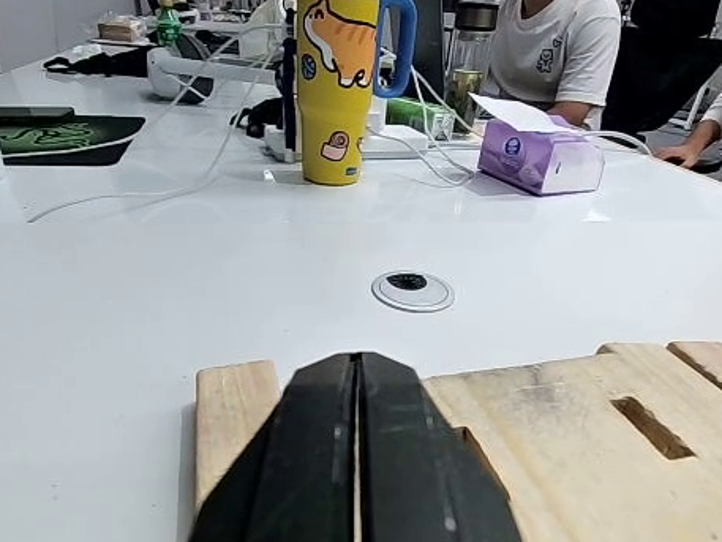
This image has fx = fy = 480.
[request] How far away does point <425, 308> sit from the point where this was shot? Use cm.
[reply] Maybe 31.8 cm.
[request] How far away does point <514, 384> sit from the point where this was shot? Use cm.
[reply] Maybe 21.6 cm.
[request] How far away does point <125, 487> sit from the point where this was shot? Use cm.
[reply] Maybe 17.7 cm.
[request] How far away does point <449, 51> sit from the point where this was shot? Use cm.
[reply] Maybe 82.8 cm.
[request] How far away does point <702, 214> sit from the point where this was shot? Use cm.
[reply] Maybe 55.8 cm.
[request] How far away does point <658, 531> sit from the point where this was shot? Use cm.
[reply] Maybe 15.1 cm.
